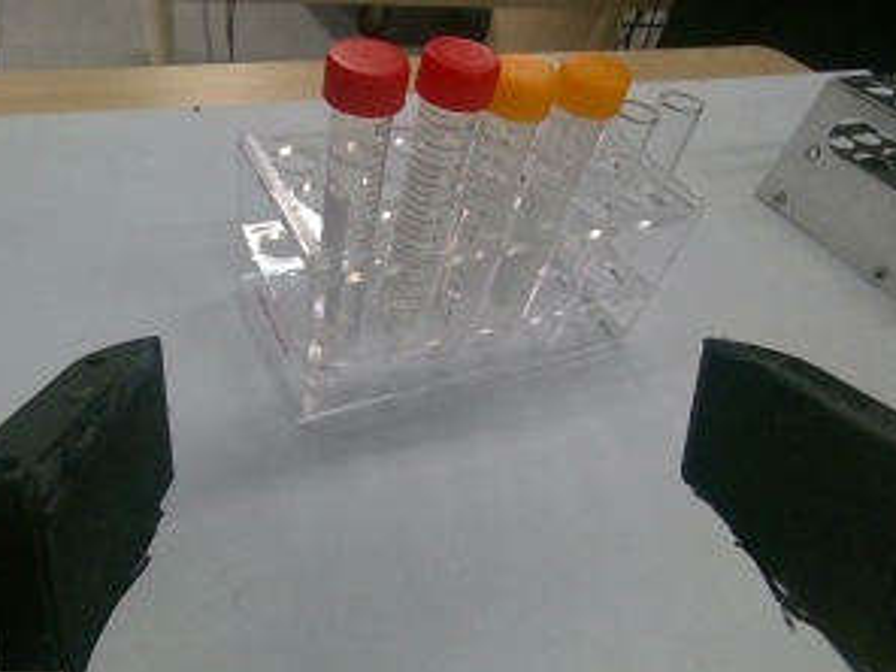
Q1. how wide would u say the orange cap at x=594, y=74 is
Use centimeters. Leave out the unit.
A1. 1.8

